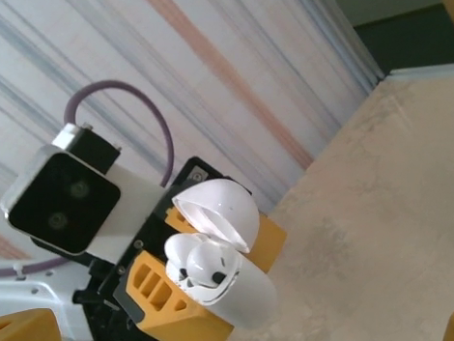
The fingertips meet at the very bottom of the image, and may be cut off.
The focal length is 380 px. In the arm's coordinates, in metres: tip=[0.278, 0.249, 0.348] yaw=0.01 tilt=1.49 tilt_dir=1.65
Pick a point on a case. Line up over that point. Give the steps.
Case: at (236, 289)
Where the gripper would land: below the image
Gap right in the image ≈ -0.009 m
Gap up in the image ≈ 0.020 m
Image right, in the arm's axes = (cos(yaw), sin(yaw)) = (cos(0.01), sin(0.01)) = (1.000, 0.010)
Image up, in the arm's axes = (-sin(yaw), cos(yaw)) = (-0.010, 1.000)
Move = gap right × image right + gap up × image up = -0.009 × (1.000, 0.010) + 0.020 × (-0.010, 1.000) = (-0.009, 0.020) m
Goal = tip + move = (0.278, 0.249) + (-0.009, 0.020) = (0.269, 0.269) m
Length of the move = √((-0.009)² + 0.020²) = 0.022 m
Lined up before the move (within 0.02 m)? 0.022 ≥ 0.02, so no
